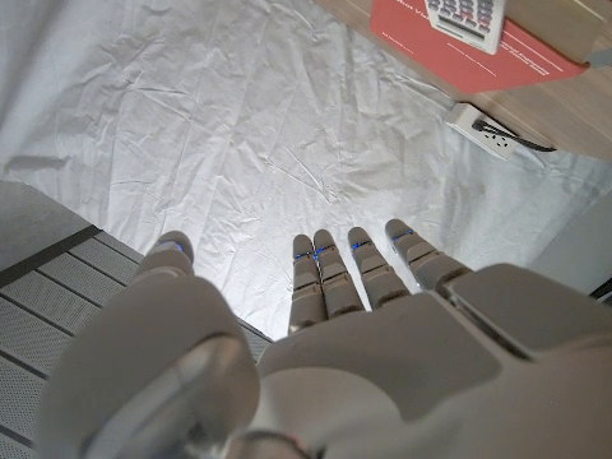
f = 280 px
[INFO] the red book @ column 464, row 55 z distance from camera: 29.8 centimeters
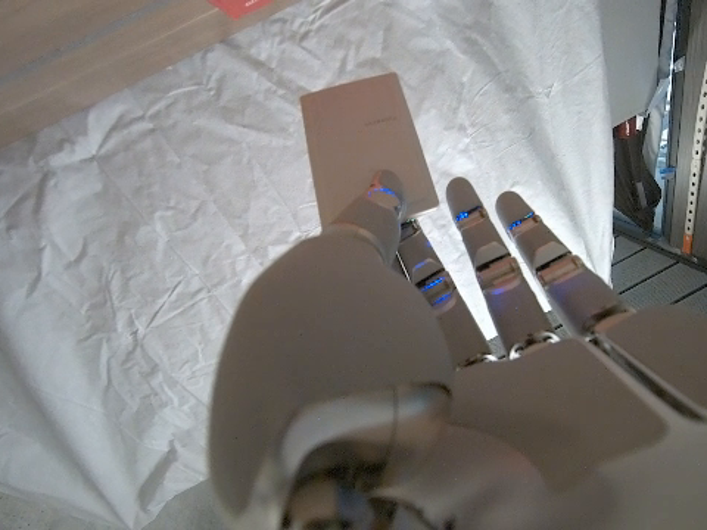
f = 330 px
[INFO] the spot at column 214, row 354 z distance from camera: 82.6 centimeters
